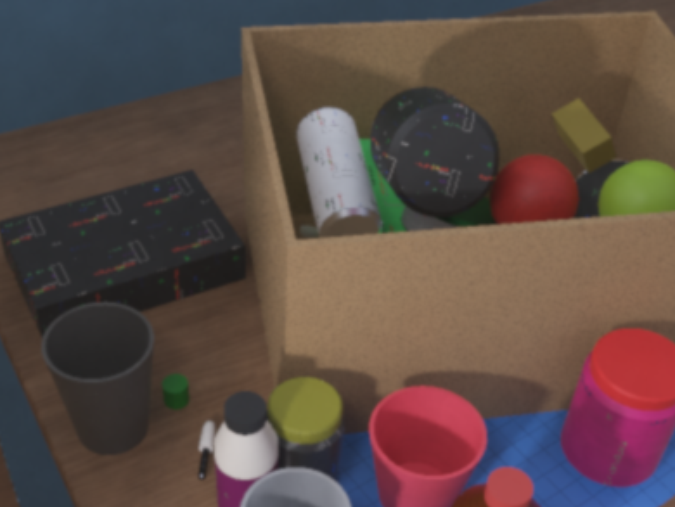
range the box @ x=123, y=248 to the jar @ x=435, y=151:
338mm
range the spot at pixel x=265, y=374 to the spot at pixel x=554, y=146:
403mm
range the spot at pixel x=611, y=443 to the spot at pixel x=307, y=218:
416mm
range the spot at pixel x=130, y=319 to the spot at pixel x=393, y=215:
255mm
